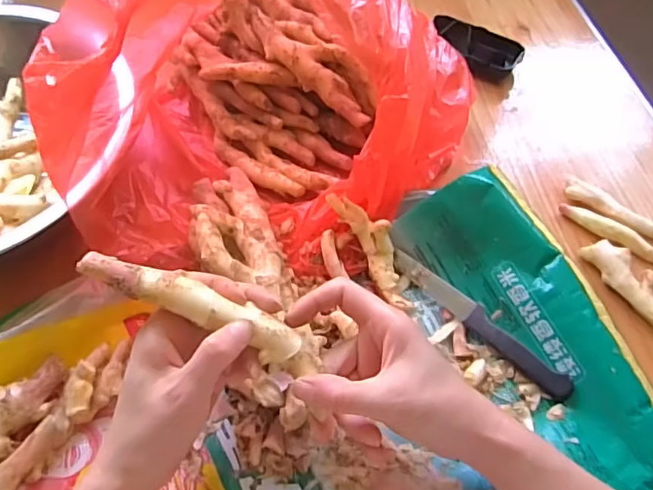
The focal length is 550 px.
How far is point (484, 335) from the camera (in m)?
0.433
